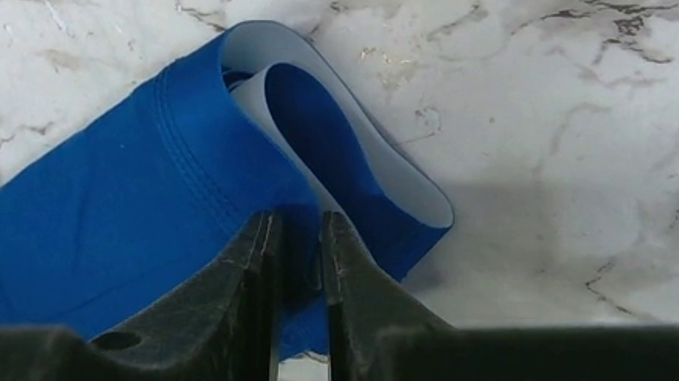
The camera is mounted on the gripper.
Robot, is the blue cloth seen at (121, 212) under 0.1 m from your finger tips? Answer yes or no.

Yes.

